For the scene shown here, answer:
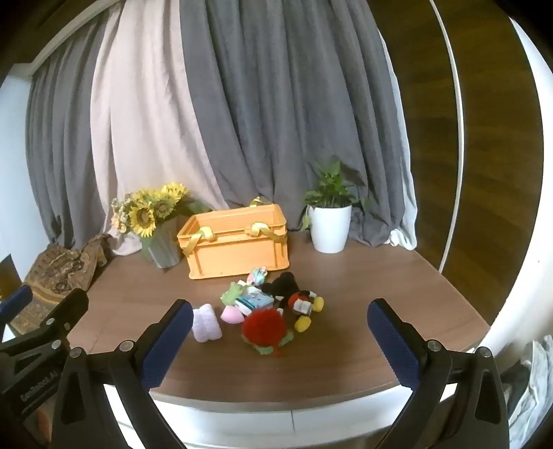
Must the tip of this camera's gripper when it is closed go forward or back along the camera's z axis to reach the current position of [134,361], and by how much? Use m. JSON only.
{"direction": "back", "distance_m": 0.077}

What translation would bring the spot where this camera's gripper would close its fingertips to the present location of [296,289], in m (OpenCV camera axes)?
(0.034, 0.076, 0.325)

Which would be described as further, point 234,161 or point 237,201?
point 237,201

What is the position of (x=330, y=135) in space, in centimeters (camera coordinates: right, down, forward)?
(16.2, -32.4, 60.4)

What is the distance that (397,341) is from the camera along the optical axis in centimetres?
6.9

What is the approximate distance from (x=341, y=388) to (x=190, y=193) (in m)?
0.715

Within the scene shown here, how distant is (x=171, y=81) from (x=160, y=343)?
799 millimetres

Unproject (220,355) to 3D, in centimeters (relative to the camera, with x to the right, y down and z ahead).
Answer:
(-11.1, 22.0, 34.3)

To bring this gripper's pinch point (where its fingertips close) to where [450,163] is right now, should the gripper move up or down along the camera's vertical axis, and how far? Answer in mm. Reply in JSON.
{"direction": "up", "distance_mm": 228}

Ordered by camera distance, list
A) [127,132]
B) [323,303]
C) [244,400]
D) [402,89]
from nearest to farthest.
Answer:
[244,400] → [323,303] → [402,89] → [127,132]

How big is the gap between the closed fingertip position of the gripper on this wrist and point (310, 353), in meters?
0.276

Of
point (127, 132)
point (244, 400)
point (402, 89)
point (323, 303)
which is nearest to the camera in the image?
point (244, 400)

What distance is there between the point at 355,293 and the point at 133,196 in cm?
68.8

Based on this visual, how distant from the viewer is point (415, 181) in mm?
567

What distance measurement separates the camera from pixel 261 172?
0.701 meters

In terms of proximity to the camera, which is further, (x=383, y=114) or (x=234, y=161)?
(x=234, y=161)

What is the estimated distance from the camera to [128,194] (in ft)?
1.684

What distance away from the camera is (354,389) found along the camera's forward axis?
0.854 feet

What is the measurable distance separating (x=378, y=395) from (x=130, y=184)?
3.013 feet

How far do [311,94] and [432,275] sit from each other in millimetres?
672

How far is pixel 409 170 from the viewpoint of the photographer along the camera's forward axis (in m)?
0.566

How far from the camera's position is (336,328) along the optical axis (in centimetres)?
38.7

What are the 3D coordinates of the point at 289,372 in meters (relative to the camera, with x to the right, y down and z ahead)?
(0.016, 0.227, 0.307)

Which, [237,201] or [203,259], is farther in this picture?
[237,201]

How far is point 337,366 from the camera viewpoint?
30.6 centimetres

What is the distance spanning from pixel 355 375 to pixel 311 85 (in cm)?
77.3

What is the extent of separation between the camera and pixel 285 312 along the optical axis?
0.445 m
